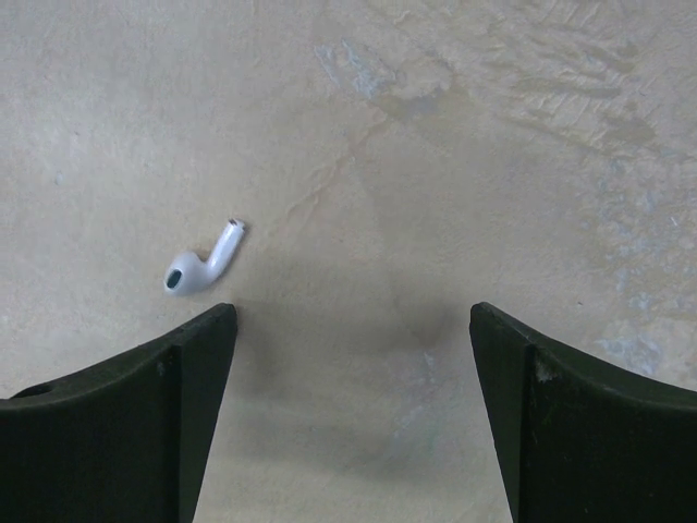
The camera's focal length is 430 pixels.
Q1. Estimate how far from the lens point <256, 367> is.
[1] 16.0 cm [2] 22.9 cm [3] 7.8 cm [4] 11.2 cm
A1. [1] 16.0 cm

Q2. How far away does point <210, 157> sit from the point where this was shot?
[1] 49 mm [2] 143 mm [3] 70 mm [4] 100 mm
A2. [2] 143 mm

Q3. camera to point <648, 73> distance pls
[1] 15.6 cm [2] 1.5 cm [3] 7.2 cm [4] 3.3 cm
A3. [1] 15.6 cm

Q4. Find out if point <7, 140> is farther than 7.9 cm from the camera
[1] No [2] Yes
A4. [2] Yes

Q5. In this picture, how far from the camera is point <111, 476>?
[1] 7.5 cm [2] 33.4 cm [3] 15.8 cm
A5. [1] 7.5 cm

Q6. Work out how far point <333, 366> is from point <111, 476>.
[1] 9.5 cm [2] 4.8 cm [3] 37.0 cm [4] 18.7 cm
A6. [1] 9.5 cm

